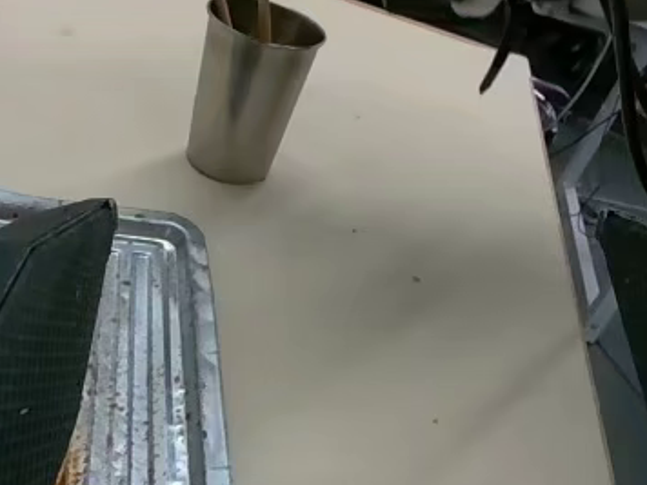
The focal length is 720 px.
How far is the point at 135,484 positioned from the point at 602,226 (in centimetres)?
17.7

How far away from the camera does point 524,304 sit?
1.252 ft

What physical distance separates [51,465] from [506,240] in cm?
37.9

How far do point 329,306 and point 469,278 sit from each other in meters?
0.092

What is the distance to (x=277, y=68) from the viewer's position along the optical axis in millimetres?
363

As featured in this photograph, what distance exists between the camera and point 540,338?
36.2 centimetres

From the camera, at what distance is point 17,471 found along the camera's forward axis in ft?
0.230

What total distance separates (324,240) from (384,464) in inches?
5.46

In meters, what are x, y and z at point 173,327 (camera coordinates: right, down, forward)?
(-0.059, 0.033, 0.286)

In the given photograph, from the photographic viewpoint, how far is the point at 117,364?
26.4 cm

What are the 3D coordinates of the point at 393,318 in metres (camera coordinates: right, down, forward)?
(0.032, 0.035, 0.341)

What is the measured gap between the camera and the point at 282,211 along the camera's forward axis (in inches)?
15.34

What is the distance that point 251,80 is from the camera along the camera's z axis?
36.7 centimetres

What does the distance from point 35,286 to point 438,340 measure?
28.0 cm

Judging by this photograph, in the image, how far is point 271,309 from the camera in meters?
0.320

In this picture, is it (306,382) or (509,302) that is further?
(509,302)

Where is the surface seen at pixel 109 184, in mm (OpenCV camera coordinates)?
(-109, -30, 362)

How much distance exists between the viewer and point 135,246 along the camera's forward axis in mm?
319

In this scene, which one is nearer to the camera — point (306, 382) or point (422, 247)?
point (306, 382)
